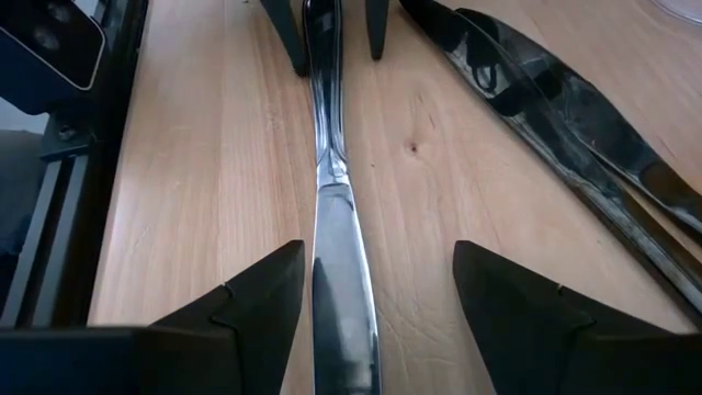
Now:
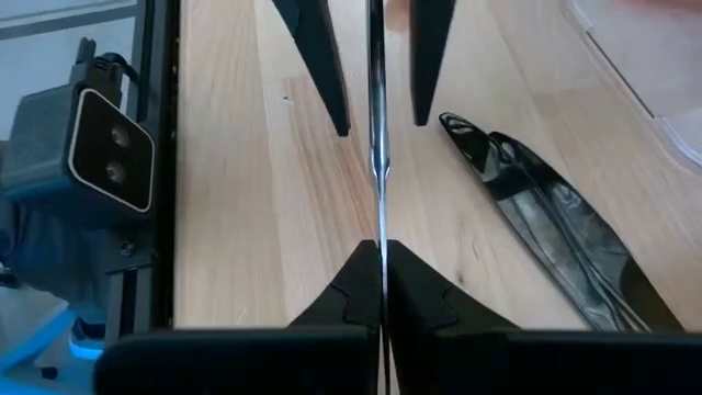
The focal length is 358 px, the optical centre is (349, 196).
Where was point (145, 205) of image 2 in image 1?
[86, 85]
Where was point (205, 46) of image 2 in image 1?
out of view
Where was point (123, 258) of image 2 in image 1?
[62, 142]
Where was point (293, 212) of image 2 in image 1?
[239, 96]
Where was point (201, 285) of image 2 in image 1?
[138, 167]
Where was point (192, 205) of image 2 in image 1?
[141, 98]
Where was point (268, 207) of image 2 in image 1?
[215, 94]
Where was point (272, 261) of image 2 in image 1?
[212, 141]
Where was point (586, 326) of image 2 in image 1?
[560, 188]
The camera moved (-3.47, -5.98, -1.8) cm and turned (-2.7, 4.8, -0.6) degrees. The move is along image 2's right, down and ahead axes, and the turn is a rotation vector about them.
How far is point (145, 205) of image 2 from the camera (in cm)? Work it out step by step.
Same point in image 1: (86, 85)
Lens distortion: small
With the camera's turn undone = (86, 85) rotated by (2.7, -4.8, 0.6) degrees = (33, 54)
Shift in y = 54 - 205 = -151 px
Pixels from centre = 54 - 196 = -142 px
Depth = (focal length × move down - pixels from centre × move ahead) / shift = (358 × (-5.98) - (-142) × (-1.8)) / (-151) = (-2140.84 - 255.6) / (-151) = -2396.44 / (-151) = 15.9 cm
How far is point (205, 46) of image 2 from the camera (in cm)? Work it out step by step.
Same point in image 1: out of view, so can't triangulate
Depth by eye ≈ 21.8 cm
